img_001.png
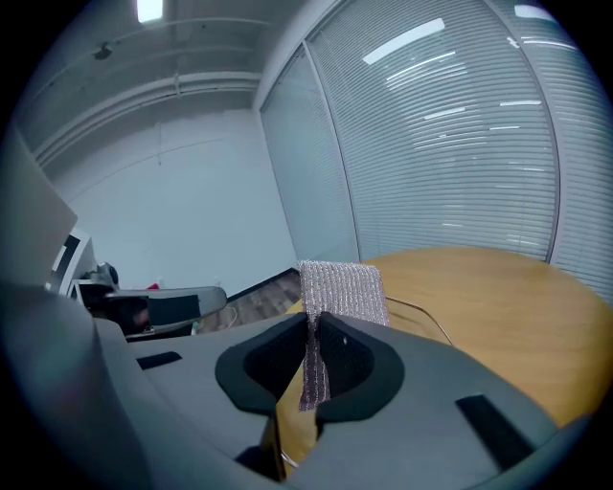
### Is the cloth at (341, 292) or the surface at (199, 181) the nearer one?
the cloth at (341, 292)

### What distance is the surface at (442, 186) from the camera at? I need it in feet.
1.6 ft

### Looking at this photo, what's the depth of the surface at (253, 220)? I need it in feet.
5.7 ft

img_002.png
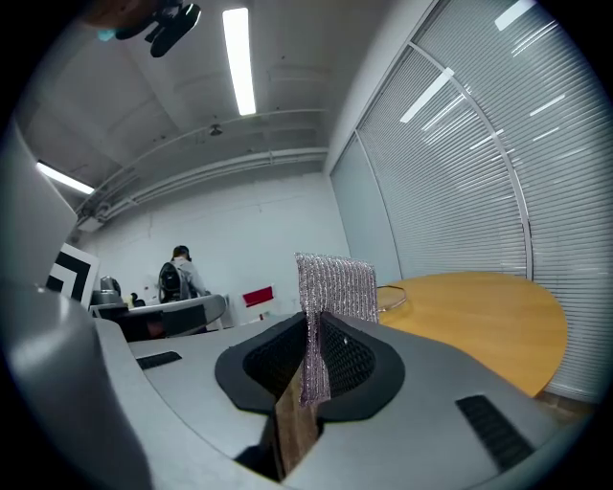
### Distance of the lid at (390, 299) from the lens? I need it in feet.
2.4 ft

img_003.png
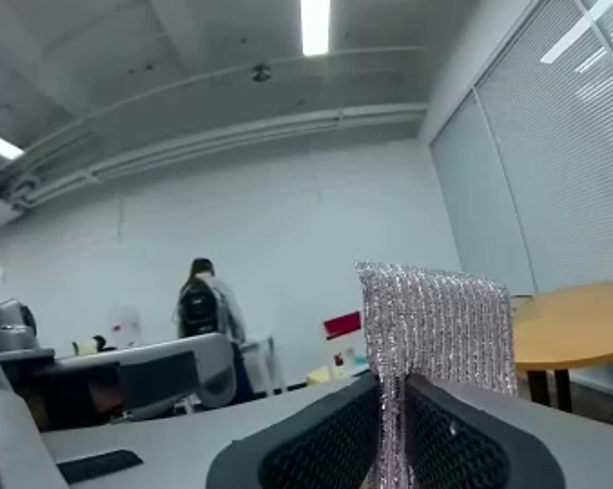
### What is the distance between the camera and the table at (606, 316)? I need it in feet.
1.8 ft

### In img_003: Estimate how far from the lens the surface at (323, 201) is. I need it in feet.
10.3 ft

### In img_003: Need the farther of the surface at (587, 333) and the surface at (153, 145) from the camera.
the surface at (153, 145)

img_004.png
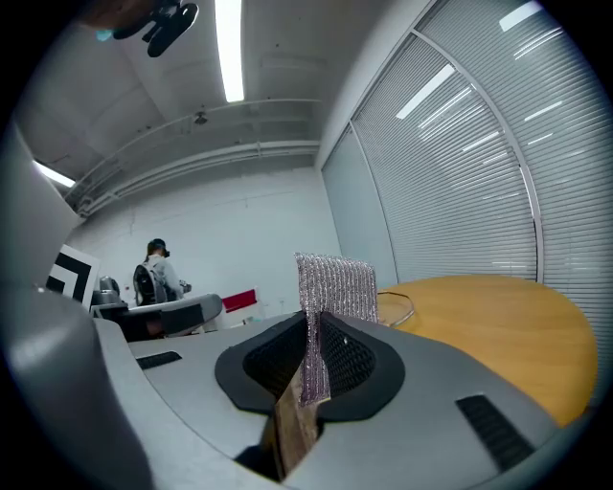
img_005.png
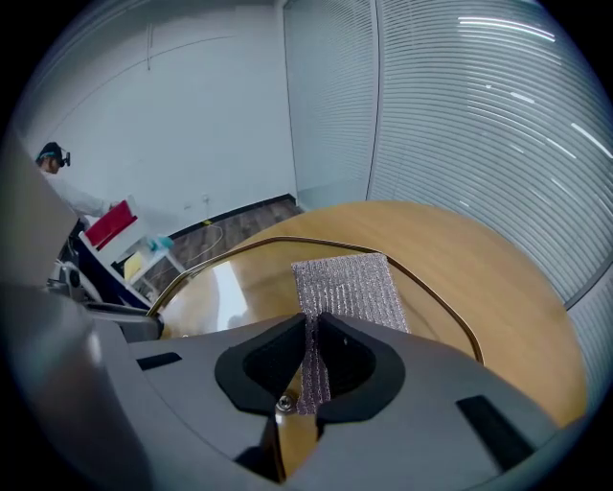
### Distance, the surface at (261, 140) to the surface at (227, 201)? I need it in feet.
2.7 ft

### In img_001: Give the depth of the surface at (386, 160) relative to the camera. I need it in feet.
2.1 ft

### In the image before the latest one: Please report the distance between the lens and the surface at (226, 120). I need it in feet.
5.6 ft

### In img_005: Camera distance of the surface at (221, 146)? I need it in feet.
3.9 ft

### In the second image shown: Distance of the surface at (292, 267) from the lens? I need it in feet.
8.0 ft

